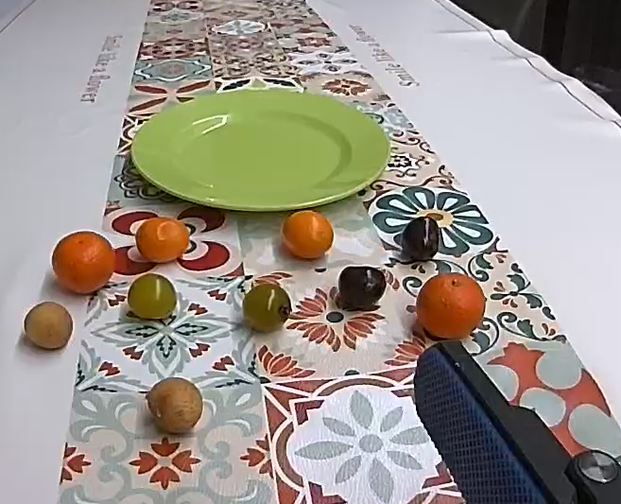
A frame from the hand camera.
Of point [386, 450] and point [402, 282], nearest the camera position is point [386, 450].
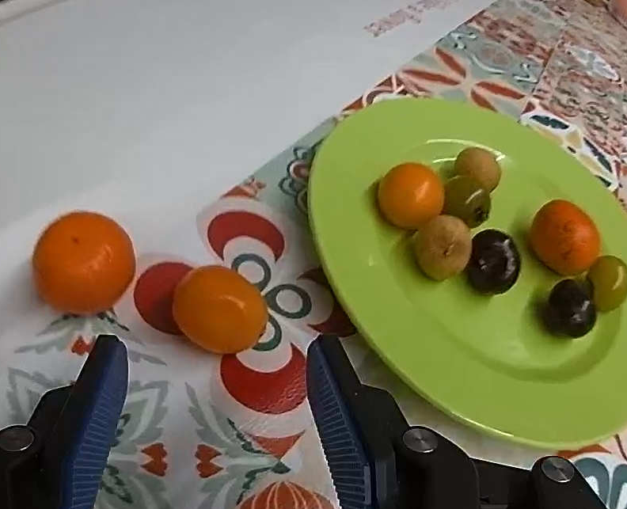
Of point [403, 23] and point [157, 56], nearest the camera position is point [157, 56].
